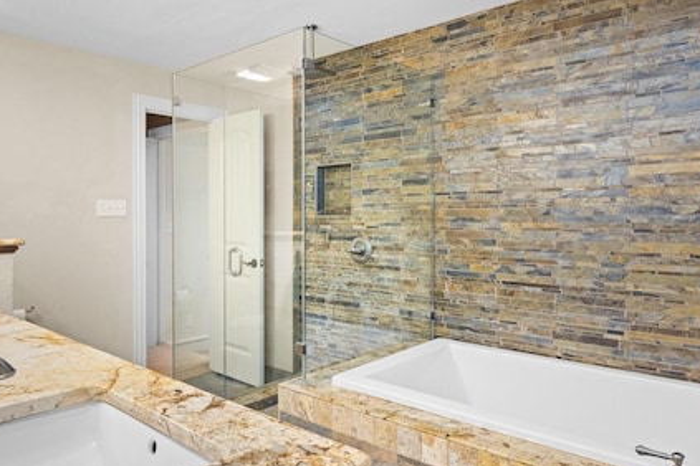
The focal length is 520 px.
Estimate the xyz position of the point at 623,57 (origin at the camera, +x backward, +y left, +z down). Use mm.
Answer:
(-2337, -1231, -797)

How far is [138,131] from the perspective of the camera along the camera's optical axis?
3.66m

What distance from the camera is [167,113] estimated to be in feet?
12.7

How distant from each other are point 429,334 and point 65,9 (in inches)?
104

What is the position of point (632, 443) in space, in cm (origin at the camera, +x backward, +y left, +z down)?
(-224, -120, 89)

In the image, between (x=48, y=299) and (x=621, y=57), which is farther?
(x=48, y=299)

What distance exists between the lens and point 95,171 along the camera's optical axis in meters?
3.47

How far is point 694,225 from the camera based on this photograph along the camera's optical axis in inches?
86.4

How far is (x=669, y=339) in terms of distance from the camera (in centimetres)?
226

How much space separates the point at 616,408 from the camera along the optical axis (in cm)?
229

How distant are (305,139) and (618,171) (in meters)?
1.56

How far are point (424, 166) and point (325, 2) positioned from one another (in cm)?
103

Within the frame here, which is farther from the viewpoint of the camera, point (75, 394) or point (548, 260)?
point (548, 260)

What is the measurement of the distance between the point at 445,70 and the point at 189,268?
2.09m

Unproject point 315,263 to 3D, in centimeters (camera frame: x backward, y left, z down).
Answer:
(-289, 19, 17)

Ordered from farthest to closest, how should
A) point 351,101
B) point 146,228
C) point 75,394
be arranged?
point 146,228, point 351,101, point 75,394

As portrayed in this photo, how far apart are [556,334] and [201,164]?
2.34 meters

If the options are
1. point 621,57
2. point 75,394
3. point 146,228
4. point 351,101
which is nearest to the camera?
point 75,394

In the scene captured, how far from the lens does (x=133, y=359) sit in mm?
3754

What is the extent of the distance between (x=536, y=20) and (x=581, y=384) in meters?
1.76

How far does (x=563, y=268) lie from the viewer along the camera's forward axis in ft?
8.27

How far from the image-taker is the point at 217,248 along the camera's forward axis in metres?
3.34

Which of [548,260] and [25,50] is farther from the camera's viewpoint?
[25,50]
